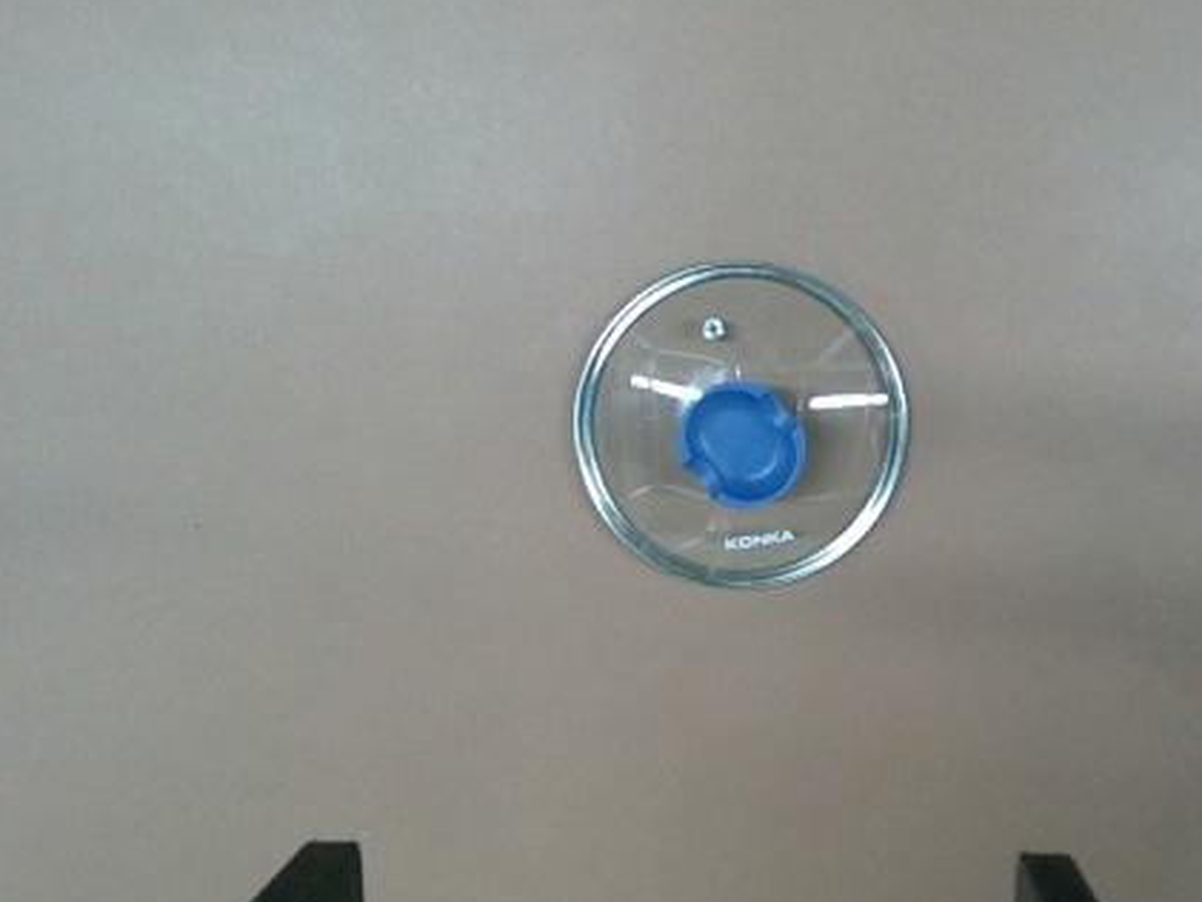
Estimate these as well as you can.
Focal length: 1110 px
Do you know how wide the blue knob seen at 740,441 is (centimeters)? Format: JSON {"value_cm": 5.9}
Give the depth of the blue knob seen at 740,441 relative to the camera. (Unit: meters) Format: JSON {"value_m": 0.514}
